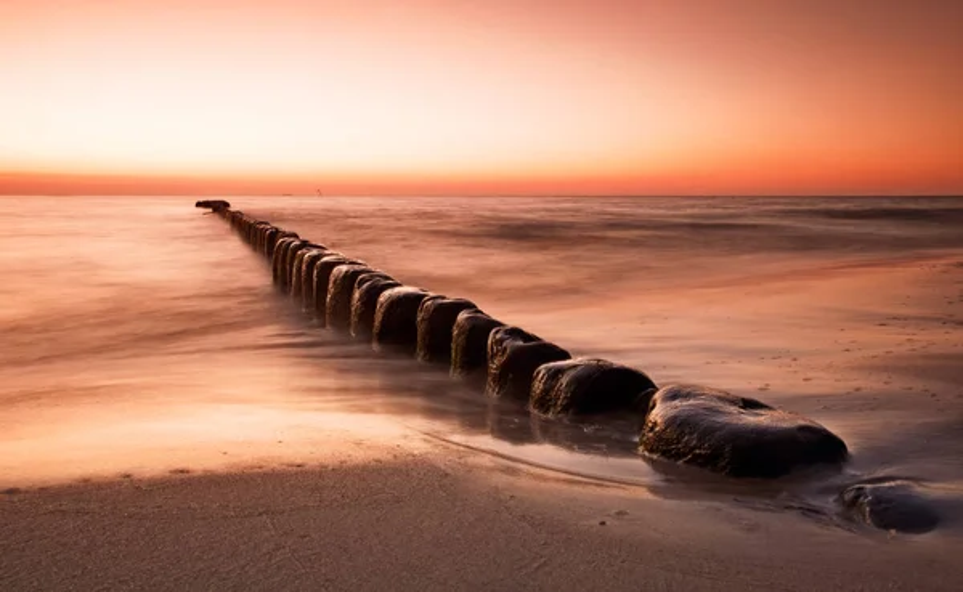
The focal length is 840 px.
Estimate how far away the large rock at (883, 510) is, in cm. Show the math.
Endpoints: (837, 499), (938, 512)
Physical span ≈ 29.3 cm
Span in pixels = √((938 - 837)² + (512 - 499)²) = 102 px
Depth = focal length · physical span / span in pixels = 840 · 29.3 / 102 = 241.3 cm
